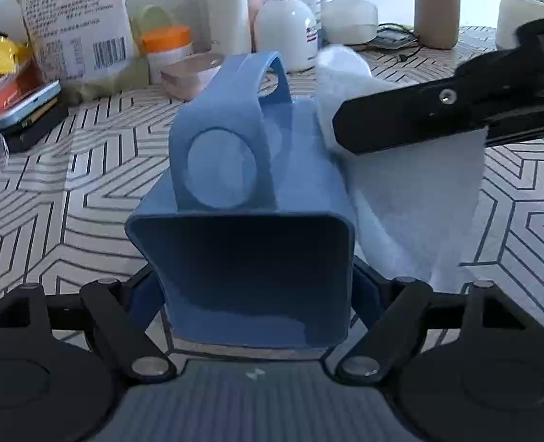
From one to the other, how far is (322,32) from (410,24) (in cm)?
26.2

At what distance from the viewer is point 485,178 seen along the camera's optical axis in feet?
0.723

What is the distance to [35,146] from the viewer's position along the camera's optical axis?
0.296 metres

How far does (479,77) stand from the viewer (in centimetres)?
9.1

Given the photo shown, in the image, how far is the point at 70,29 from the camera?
308mm

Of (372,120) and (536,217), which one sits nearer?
(372,120)

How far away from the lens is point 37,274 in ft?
0.570

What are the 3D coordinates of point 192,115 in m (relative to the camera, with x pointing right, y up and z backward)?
(-0.020, 0.026, -0.087)

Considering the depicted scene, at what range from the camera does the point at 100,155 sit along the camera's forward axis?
0.272 metres

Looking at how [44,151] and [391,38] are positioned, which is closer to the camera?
[44,151]

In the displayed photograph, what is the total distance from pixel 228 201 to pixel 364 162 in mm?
58

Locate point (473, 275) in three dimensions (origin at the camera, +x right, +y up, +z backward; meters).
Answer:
(0.104, -0.030, -0.163)

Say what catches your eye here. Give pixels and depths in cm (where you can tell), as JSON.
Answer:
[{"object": "tall printed pouch", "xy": [77, 3], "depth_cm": 29.6}, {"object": "tabletop", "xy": [58, 209], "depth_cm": 21.8}, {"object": "white pump bottle", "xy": [288, 27], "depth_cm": 35.6}, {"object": "orange-lidded jar", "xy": [166, 46], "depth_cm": 36.3}, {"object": "blue container", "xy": [250, 219]}]

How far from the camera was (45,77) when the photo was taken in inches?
13.46

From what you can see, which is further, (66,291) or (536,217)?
(536,217)

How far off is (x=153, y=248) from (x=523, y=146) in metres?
0.299

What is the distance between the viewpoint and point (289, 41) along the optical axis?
36.3 cm

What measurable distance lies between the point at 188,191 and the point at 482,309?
0.269 ft
